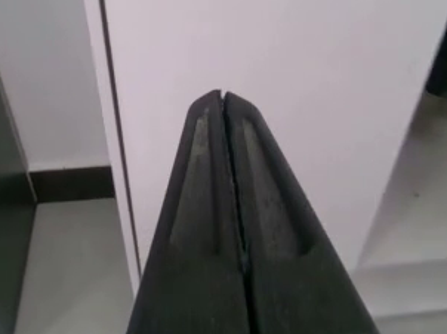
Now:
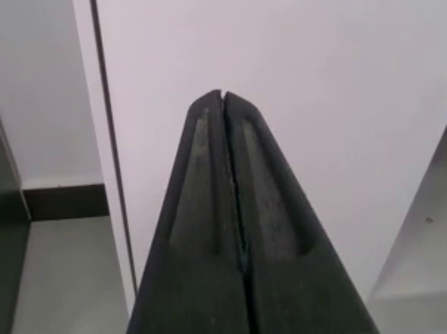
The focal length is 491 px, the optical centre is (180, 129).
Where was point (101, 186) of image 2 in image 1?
[107, 169]
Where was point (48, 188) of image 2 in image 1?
[54, 170]
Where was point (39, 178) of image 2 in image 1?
[45, 160]
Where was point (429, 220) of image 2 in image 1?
[416, 195]
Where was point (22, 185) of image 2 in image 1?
[29, 167]
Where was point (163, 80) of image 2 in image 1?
[161, 49]
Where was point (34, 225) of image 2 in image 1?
[40, 207]
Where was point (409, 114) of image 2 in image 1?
[386, 81]
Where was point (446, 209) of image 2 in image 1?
[432, 184]
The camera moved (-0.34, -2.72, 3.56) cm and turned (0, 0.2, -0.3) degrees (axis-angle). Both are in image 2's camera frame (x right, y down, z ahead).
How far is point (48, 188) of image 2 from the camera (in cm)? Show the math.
Match in image 1: (54, 170)
Lens distortion: small
Corrected for the turn = (54, 170) rotated by (0, -0.2, 0.3) degrees = (52, 169)
Disparity in y = 169 - 188 = -19 px
Pixels from centre = 169 - 129 = 40 px
Depth = (focal length * move down - pixels from centre * move ahead) / disparity = (491 * (-2.72) - 40 * 3.56) / (-19) = (-1335.52 - 142.4) / (-19) = -1477.92 / (-19) = 77.8 cm
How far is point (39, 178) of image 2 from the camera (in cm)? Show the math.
Match in image 1: (45, 160)
Lens distortion: small
Corrected for the turn = (45, 160) rotated by (0, -0.2, 0.3) degrees = (43, 159)
Disparity in y = 159 - 178 = -19 px
Pixels from centre = 159 - 129 = 30 px
Depth = (focal length * move down - pixels from centre * move ahead) / disparity = (491 * (-2.72) - 30 * 3.56) / (-19) = (-1335.52 - 106.8) / (-19) = -1442.32 / (-19) = 75.9 cm
